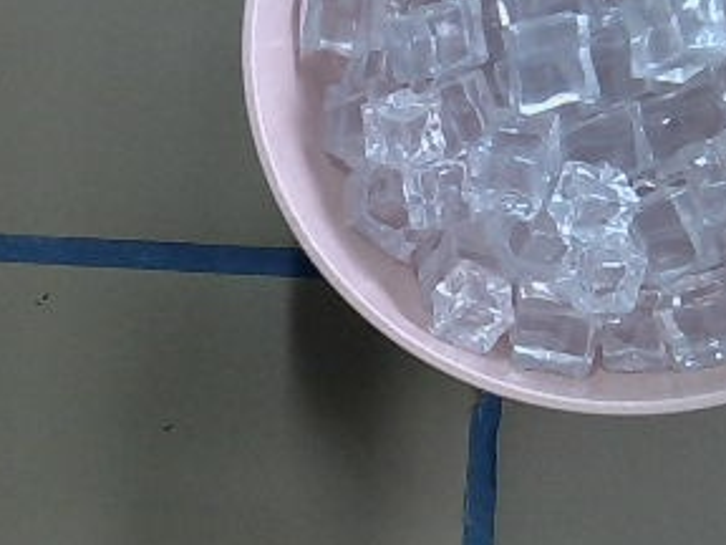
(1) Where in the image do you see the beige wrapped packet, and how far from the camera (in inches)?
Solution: Not in frame.
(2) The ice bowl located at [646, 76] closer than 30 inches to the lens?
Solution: Yes.
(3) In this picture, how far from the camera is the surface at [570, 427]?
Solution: 15.7 inches.
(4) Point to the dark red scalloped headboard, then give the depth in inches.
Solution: Not in frame.
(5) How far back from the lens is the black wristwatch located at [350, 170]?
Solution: Not in the image.
